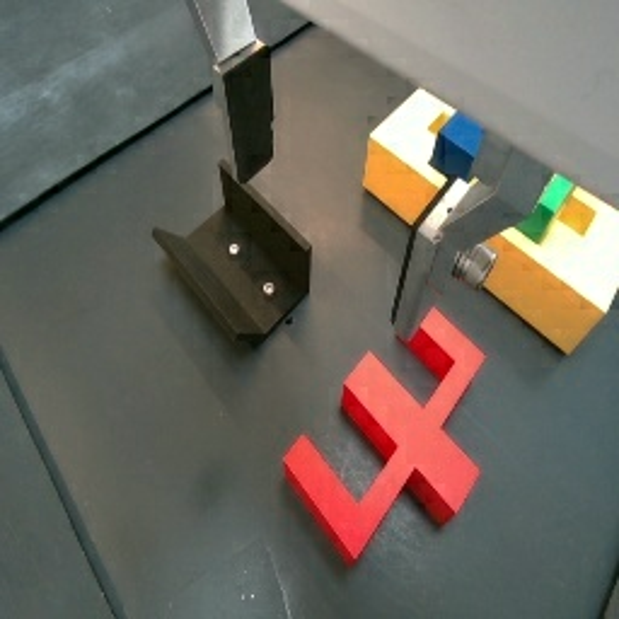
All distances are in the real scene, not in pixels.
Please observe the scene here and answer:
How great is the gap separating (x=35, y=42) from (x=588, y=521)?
1.979 feet

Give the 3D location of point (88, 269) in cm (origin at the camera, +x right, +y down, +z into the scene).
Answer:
(-21.1, -2.9, 36.8)

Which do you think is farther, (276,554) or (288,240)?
(288,240)

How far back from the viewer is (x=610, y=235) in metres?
0.32

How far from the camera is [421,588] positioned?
9.96 inches

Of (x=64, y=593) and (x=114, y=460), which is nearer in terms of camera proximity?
(x=64, y=593)

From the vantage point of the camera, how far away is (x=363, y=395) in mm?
280

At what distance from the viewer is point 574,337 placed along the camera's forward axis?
0.31 meters

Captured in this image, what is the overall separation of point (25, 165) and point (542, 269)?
50.2 cm

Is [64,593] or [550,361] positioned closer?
[64,593]

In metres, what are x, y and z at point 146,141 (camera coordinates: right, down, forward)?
(-0.188, -0.151, 0.451)

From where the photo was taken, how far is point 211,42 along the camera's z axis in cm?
13.4

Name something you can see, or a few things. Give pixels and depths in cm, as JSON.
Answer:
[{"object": "board", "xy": [552, 284], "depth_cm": 30.5}, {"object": "fixture", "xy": [238, 264], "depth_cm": 36.3}]

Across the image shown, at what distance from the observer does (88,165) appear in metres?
0.43

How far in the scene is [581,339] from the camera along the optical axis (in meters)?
0.31

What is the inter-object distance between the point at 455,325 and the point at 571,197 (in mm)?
137

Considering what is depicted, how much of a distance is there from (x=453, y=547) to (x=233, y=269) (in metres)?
0.25

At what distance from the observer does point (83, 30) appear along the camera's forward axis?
16.43 inches
